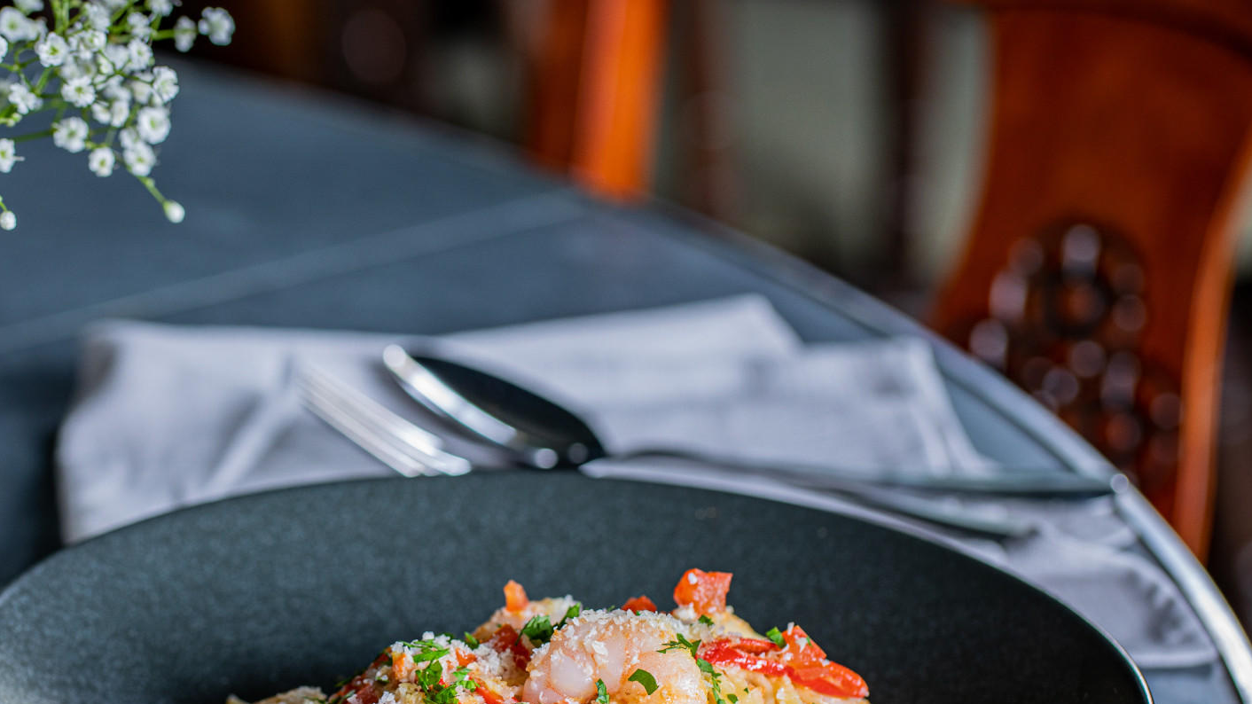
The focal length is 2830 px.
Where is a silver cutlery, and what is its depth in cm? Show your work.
Location: (577, 441)
Endpoints: (386, 366), (1120, 488)
Apparent size = sqrt((1120 - 386)^2 + (488 - 366)^2) = 744 px
True size: about 20.3 cm
Depth = focal length * true size / apparent size = 2830 * 20.3 / 744 = 77.2 cm
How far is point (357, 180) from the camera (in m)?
1.021
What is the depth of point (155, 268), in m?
0.940
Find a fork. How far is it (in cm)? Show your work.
Location: (441, 462)
Endpoints: (308, 409), (1031, 531)
Apparent size = sqrt((1031 - 308)^2 + (531 - 409)^2) = 733 px
True size: about 20.2 cm
Depth = focal length * true size / apparent size = 2830 * 20.2 / 733 = 78.0 cm
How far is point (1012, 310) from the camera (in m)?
0.980
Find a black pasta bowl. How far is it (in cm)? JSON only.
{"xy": [441, 570], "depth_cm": 68.1}
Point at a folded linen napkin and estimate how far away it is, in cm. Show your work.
Location: (606, 375)
Endpoints: (82, 375), (1173, 588)
Apparent size = sqrt((1173 - 82)^2 + (588 - 375)^2) = 1112 px
True size: about 31.7 cm
Depth = focal length * true size / apparent size = 2830 * 31.7 / 1112 = 80.7 cm
